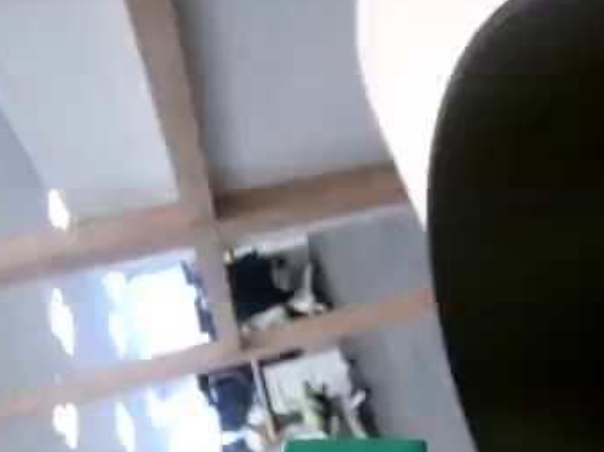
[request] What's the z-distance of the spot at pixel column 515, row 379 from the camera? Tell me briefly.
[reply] 0.165 m, roughly.
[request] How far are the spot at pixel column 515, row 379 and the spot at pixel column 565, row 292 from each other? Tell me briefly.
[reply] 0.026 m
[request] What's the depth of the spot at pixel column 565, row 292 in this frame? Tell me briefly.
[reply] Roughly 0.166 m from the viewpoint.
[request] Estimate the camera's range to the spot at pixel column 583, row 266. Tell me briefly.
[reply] Maybe 0.165 m.
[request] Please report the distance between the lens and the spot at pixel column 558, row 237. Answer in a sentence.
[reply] It's about 0.162 m away.
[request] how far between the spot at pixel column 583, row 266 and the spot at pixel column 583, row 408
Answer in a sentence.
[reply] That's roughly 0.039 m.
